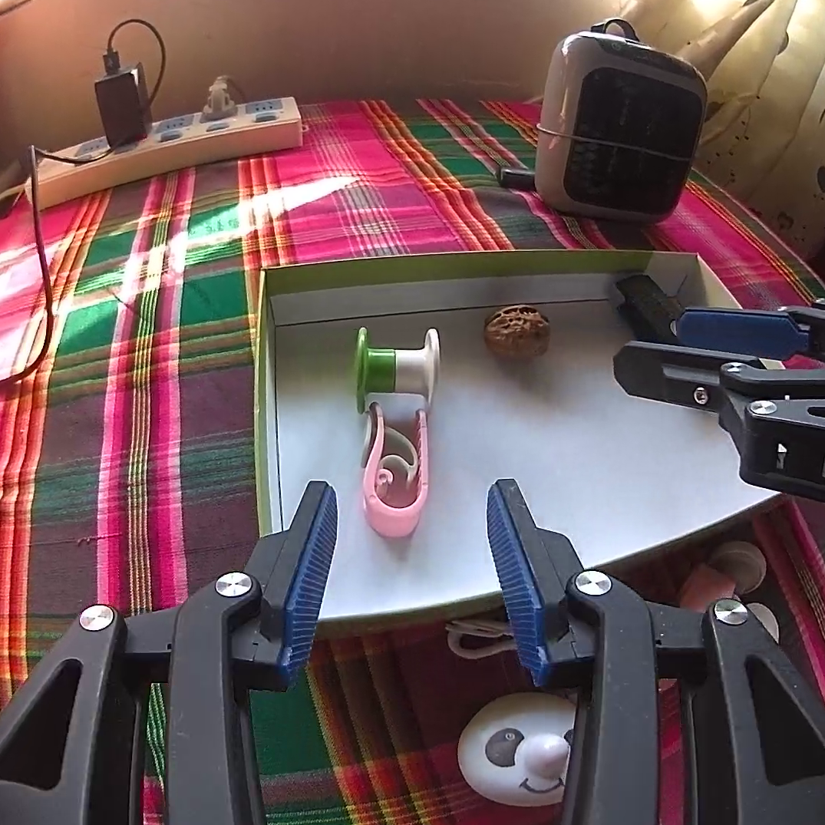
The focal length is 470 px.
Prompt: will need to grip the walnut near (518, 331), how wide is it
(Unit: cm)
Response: ~2.9 centimetres

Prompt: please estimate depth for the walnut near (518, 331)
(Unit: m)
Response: ~0.198 metres

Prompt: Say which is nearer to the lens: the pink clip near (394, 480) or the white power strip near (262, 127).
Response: The pink clip

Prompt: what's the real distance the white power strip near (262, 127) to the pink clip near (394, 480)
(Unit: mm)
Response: ~314 millimetres

